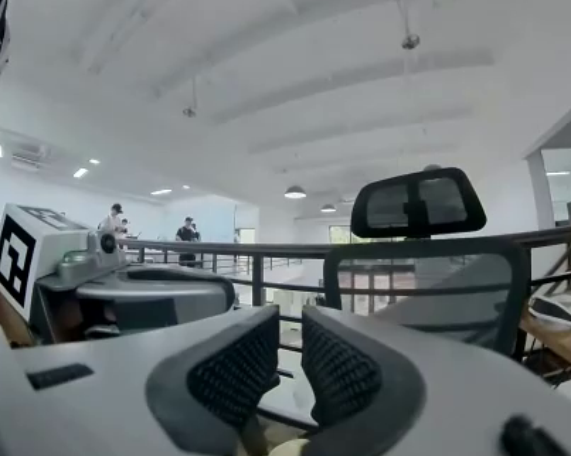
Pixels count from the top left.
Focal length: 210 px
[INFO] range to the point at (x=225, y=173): 202 inches
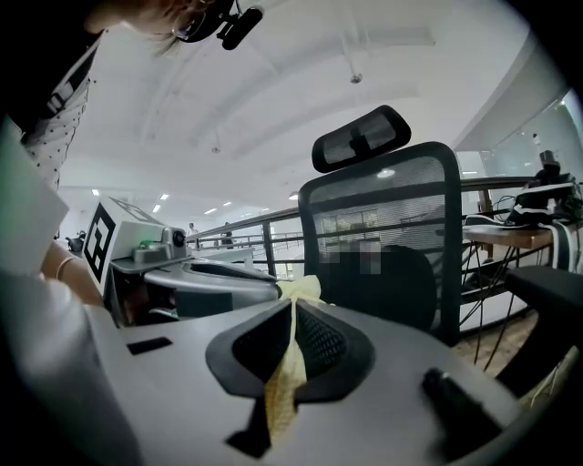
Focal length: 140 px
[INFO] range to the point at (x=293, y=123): 120 inches
